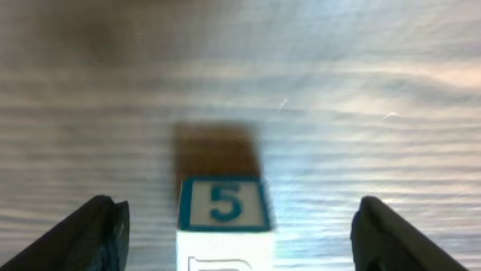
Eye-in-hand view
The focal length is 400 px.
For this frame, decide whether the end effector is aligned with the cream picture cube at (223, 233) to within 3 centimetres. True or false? True.
